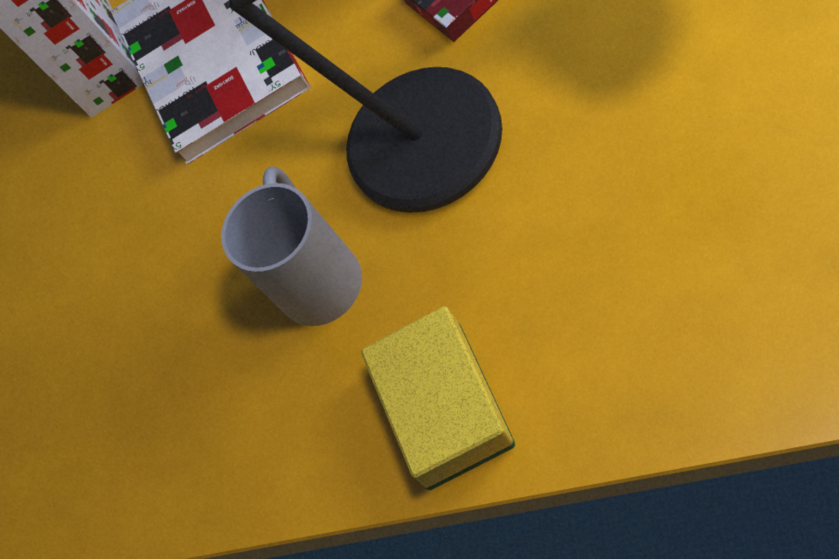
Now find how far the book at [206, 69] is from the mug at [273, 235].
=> 20.5 cm
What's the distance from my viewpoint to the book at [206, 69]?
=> 121.7 cm
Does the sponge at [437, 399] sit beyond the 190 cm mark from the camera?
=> no
